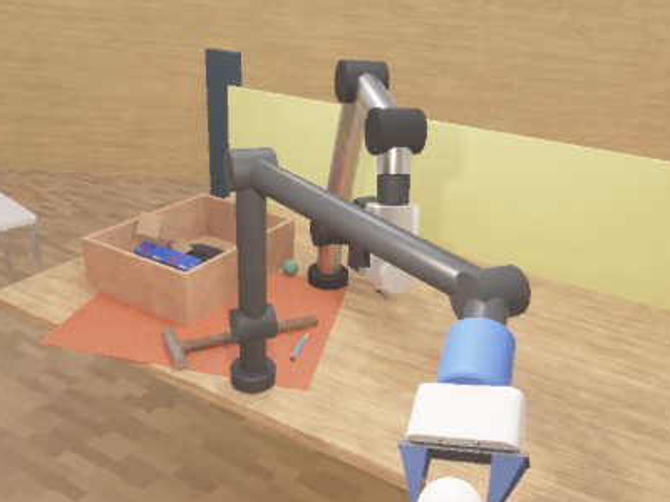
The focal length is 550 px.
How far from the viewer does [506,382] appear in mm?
523

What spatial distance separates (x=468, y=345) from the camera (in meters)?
0.543

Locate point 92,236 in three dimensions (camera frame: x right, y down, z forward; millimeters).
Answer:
(-538, -31, 1244)

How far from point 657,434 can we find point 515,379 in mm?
255

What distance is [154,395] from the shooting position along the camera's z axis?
6.671ft

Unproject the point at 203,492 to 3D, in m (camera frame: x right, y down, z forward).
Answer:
(-0.400, 0.735, 1.640)

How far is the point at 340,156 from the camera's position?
1.161m

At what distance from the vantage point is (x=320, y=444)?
2.896ft

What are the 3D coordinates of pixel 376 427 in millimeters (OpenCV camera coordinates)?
(69, 297, 910)

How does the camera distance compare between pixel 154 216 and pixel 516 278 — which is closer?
pixel 516 278

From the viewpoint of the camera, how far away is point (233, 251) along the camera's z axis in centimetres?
122.7

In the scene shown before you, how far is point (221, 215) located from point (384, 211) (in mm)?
703

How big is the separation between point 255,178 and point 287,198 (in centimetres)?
6.7

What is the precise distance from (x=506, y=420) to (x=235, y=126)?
152.6 cm

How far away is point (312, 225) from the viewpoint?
1.324m

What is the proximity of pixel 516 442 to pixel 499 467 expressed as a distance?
1.03 inches

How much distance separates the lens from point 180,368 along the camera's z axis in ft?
3.317

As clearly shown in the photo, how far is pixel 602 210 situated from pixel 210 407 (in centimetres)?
144.6

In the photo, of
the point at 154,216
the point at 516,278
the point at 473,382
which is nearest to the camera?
the point at 473,382

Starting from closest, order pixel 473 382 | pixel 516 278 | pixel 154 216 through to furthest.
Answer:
pixel 473 382
pixel 516 278
pixel 154 216

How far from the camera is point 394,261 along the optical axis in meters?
0.690
